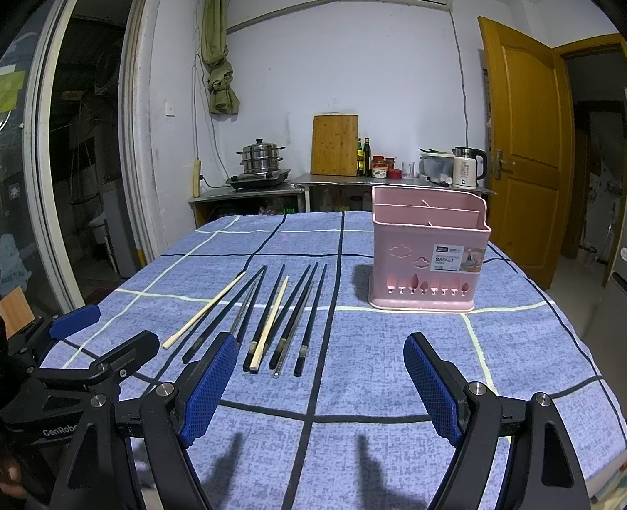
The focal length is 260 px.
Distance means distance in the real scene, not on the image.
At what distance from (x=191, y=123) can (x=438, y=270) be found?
1.684 meters

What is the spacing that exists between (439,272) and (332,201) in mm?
1464

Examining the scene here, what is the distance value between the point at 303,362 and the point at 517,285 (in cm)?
35.4

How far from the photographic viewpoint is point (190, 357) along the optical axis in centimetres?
23.8

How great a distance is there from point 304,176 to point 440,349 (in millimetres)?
1564

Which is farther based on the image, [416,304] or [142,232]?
[142,232]

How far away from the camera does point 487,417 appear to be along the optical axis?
1.99 inches

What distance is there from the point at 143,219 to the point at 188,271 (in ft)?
3.495

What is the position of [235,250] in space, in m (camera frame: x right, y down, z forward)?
(-0.165, -0.012, 0.524)

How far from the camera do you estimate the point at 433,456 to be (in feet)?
0.414

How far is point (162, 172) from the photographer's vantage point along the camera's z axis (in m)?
1.194

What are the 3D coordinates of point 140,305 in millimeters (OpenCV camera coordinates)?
(-276, 75, 335)

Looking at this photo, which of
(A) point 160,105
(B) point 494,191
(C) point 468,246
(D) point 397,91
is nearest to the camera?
(C) point 468,246

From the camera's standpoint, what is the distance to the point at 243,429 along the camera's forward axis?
0.163 meters

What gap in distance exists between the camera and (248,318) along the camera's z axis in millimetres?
304

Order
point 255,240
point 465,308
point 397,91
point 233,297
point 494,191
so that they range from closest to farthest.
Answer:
point 465,308 < point 233,297 < point 255,240 < point 494,191 < point 397,91

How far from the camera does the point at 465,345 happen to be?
0.230 meters

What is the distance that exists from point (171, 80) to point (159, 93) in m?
0.148

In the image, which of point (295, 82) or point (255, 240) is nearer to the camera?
point (255, 240)

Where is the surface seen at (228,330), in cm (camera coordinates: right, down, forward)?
(-10.1, 8.9, 28.5)

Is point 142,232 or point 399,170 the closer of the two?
point 142,232

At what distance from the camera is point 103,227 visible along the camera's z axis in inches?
72.28

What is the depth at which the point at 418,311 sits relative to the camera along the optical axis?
298mm
